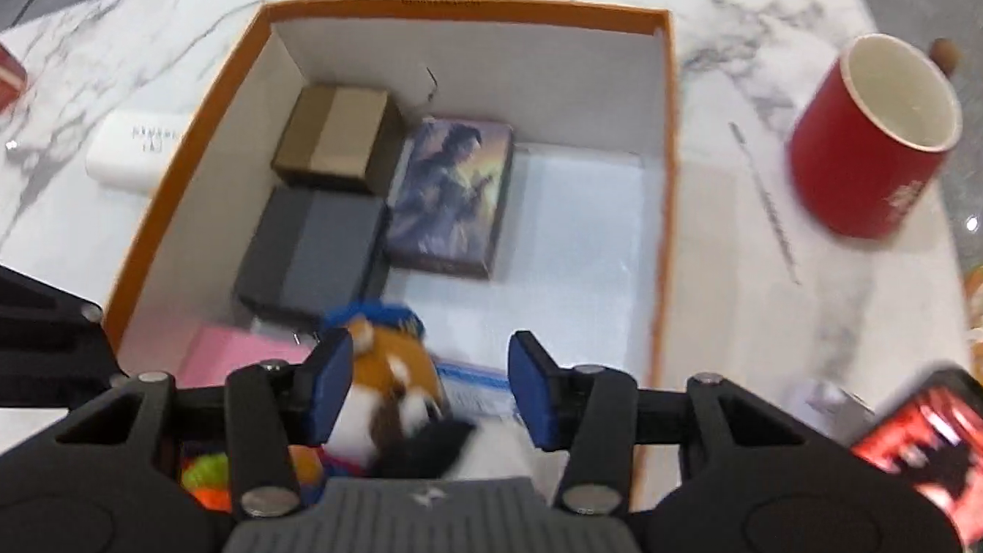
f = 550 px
Which is closest to the camera between the red mug and the small brown box? Return JSON. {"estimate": "red mug"}
How broad is the small brown box, in cm? No need to be exact. Return JSON. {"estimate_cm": 7}
